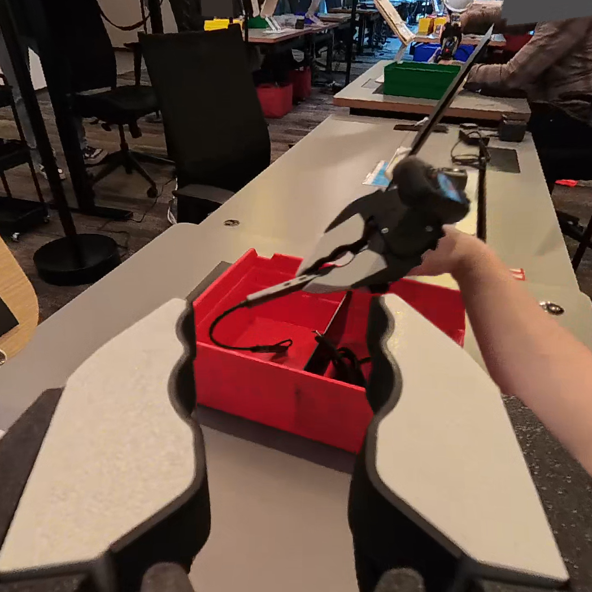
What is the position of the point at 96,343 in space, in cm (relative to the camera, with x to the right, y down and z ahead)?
(-26.8, 6.6, 60.0)

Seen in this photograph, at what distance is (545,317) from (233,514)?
35.1 cm

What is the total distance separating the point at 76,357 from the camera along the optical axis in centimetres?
57.5

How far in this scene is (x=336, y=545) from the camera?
380mm

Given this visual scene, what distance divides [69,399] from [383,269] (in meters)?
0.397

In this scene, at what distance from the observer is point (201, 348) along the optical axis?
449 millimetres

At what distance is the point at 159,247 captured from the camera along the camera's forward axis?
2.764ft

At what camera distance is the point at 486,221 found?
3.511 feet

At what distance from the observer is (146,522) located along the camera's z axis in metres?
0.063

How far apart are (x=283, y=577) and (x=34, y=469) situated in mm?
351

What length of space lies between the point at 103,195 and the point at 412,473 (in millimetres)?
3154

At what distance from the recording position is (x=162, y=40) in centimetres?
137.1

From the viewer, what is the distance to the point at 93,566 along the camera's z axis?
58 millimetres

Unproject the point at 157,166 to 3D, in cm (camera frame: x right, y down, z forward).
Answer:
(-102.3, -92.9, 339.8)

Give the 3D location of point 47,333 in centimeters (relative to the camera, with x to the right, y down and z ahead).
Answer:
(-34.1, 5.3, 61.3)

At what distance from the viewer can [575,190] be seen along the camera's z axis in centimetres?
316.3
